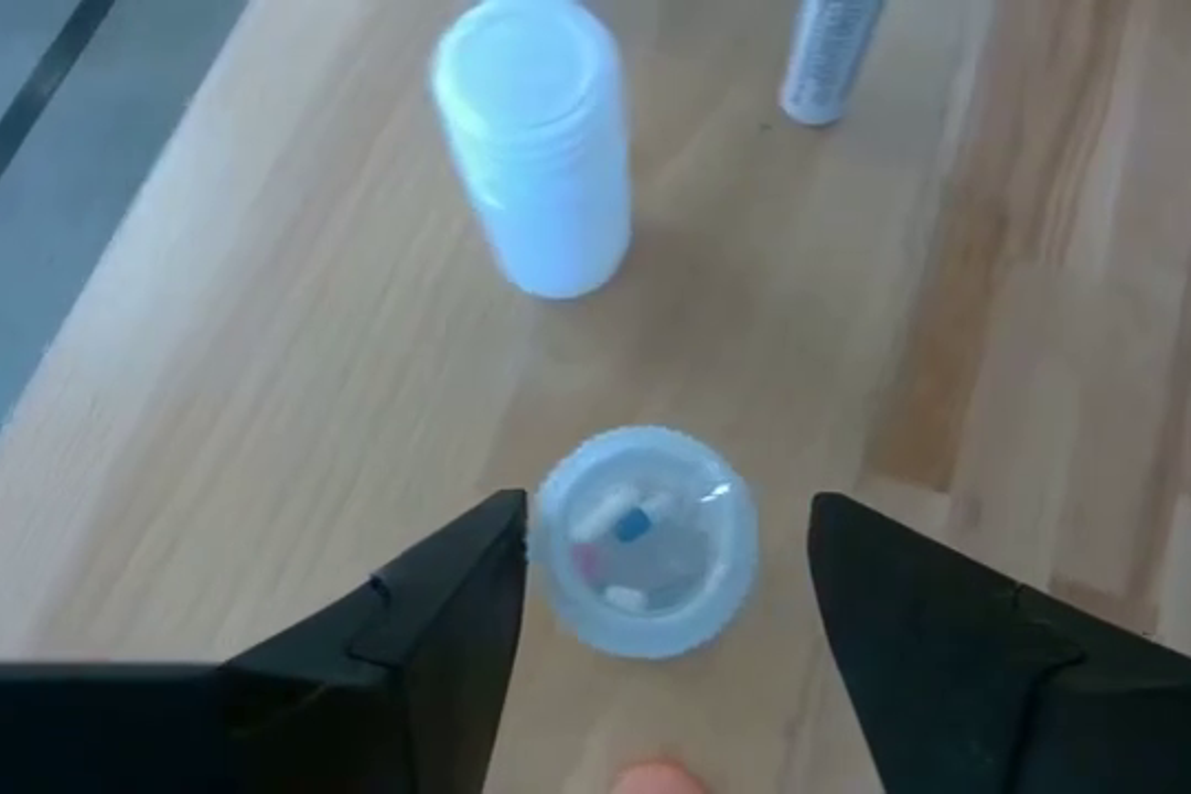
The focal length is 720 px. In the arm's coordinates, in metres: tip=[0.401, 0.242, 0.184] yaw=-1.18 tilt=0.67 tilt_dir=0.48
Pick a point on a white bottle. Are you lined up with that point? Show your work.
White bottle: pixel (821, 58)
Going straight down, the gripper lands at: (682, 561)
Offset right in the image ≈ 0.035 m
Offset up in the image ≈ 0.111 m
Image right, in the arm's axes = (cos(yaw), sin(yaw)) = (cos(-1.18), sin(-1.18)) = (0.381, -0.925)
Image up, in the arm's axes = (-sin(yaw), cos(yaw)) = (0.925, 0.381)
Move = offset right * image right + offset up * image up = 0.035 * (0.381, -0.925) + 0.111 * (0.925, 0.381) = (0.116, 0.010) m
New position = tip + move = (0.401, 0.242) + (0.116, 0.010) = (0.517, 0.252) m
Length of the move = sqrt(0.116^2 + 0.010^2) = 0.116 m
Lined up (within 0.02 m)? 0.116 >= 0.02, so no
